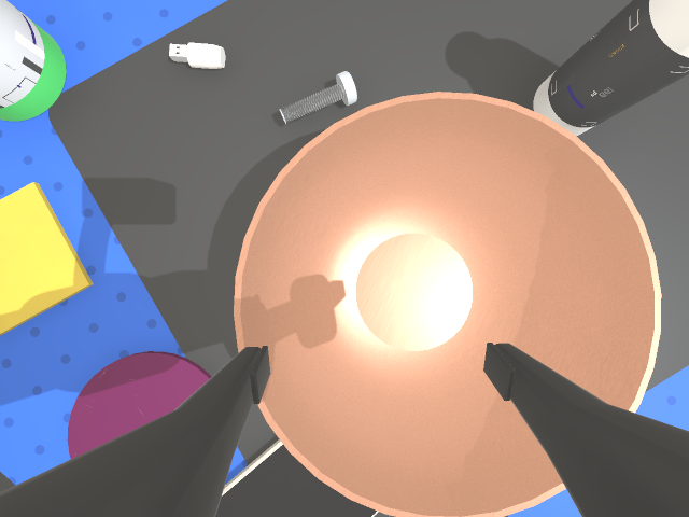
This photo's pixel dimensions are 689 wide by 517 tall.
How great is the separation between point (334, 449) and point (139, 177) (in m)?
0.205

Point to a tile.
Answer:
(34,259)

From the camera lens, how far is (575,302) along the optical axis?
0.169m

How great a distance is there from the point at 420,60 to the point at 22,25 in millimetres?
242

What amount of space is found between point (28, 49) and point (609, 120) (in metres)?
0.371

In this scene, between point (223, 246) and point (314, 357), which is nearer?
point (314, 357)

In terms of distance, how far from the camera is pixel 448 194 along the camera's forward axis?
0.624ft

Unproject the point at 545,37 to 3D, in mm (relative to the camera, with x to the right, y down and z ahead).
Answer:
(139, -153, 210)

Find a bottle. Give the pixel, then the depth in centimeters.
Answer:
(619, 66), 14.8 centimeters

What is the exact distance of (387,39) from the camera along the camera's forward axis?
20.8 cm

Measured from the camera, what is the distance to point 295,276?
176 mm

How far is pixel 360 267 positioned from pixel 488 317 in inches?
3.50

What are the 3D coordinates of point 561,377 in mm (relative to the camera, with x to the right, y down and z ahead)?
(57, 31, 80)

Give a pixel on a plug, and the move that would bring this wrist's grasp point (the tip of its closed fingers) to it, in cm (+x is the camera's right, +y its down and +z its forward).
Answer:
(198, 55), offset (-10.5, -16.4, 9.4)

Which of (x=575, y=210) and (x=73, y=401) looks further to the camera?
(x=73, y=401)

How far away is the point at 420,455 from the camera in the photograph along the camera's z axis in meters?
0.162

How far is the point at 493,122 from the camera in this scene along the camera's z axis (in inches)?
5.86

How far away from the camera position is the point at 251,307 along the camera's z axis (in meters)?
0.145

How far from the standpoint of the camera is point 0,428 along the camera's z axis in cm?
19.8

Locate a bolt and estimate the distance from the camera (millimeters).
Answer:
[323,98], 193 millimeters

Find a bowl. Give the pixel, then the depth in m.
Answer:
(424,290), 0.200 m
